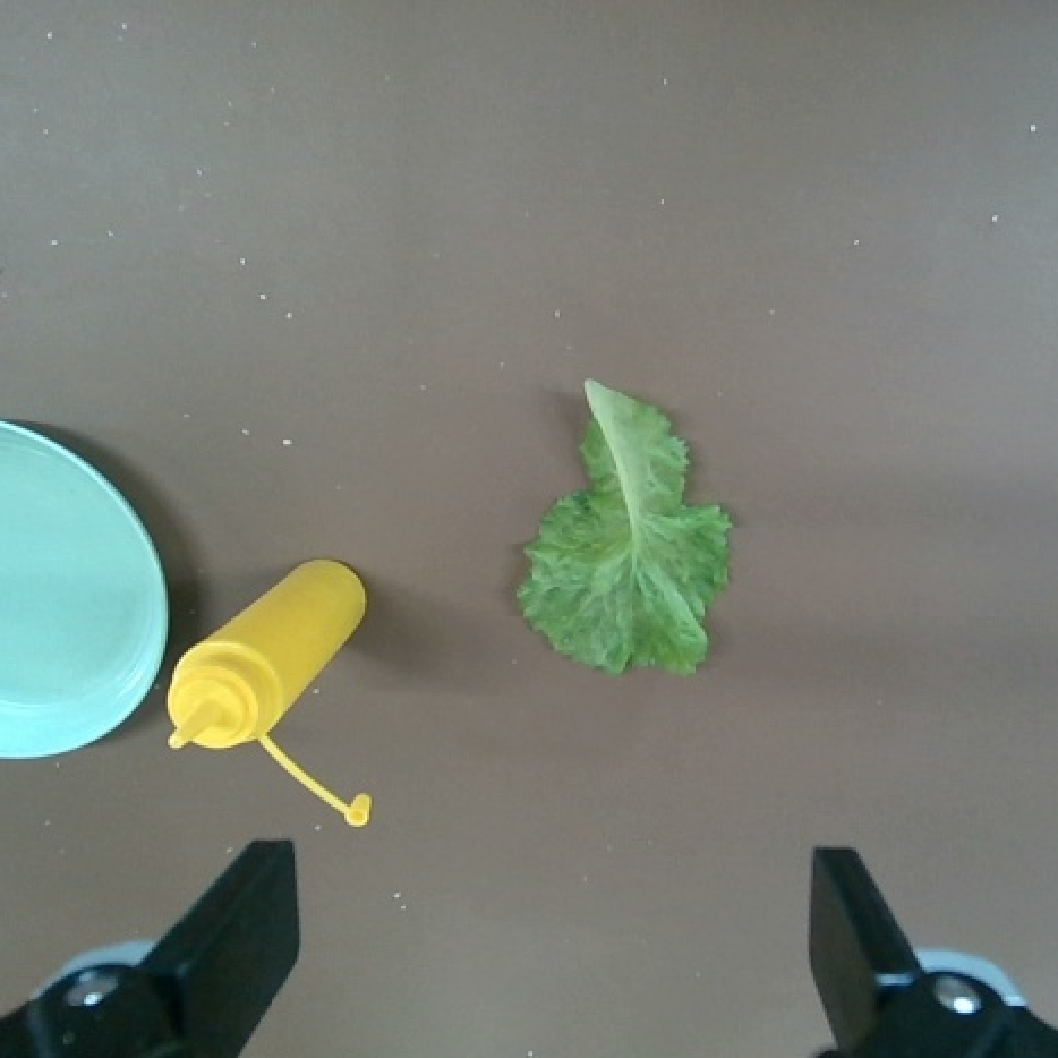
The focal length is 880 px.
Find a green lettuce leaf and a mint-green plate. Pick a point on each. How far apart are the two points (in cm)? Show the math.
Green lettuce leaf: pixel (626, 560), depth ~ 47.9 cm
Mint-green plate: pixel (28, 583), depth ~ 49.5 cm
Offset in the image plane ~ 34.1 cm
Depth offset = 49.5 - 47.9 = 1.6 cm
Distance = sqrt(offset in the image plane**2 + depth offset**2) = sqrt(34.1**2 + 1.6**2) = 34.1 cm
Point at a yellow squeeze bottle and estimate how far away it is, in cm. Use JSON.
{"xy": [234, 685], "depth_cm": 36.0}
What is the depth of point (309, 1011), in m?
0.587
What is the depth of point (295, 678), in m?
0.391
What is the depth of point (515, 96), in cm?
43.5
